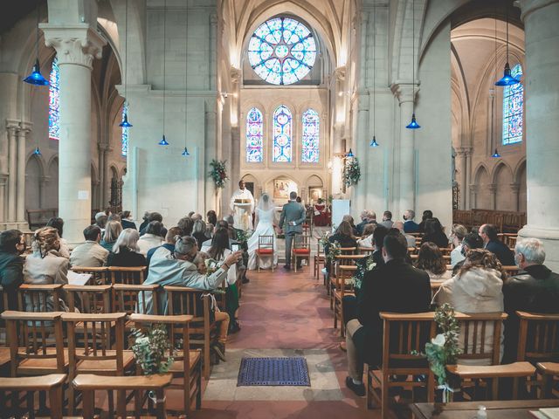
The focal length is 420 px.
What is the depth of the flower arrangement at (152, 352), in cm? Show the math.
Endpoints: (151, 325), (163, 373)
Real size ≈ 26.2 cm
Size in pixels = √((163 − 151)² + (373 − 325)²) = 49 px
Depth = focal length × real size ÷ size in pixels = 420 × 26.2 ÷ 49 = 224.6 cm
